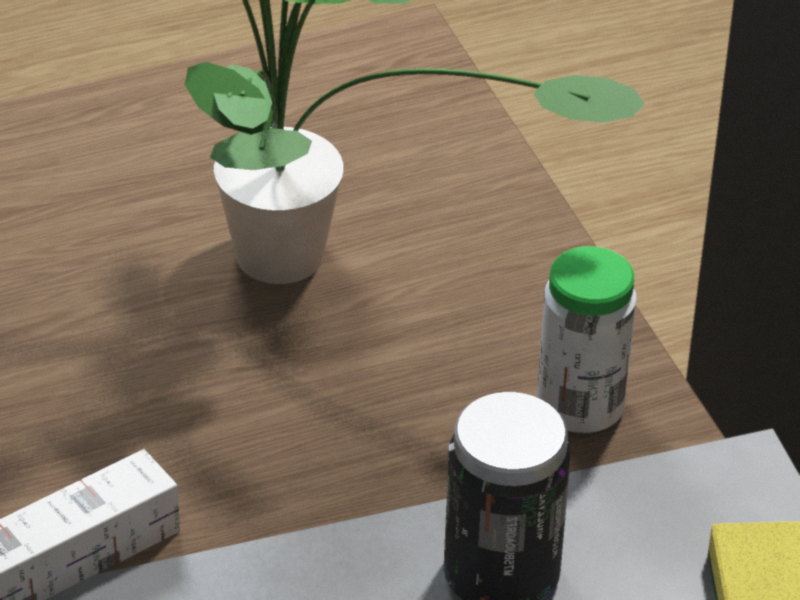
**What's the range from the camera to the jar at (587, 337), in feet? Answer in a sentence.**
The range from the camera to the jar at (587, 337) is 5.9 feet.

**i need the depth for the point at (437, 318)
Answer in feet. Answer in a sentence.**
The z-distance from the camera to the point at (437, 318) is 6.4 feet.

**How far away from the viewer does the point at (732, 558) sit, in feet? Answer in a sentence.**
The range from the camera to the point at (732, 558) is 5.7 feet.

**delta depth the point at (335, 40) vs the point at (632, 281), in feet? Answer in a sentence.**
The point at (335, 40) is more remote from the camera than the point at (632, 281) by 1.3 feet.

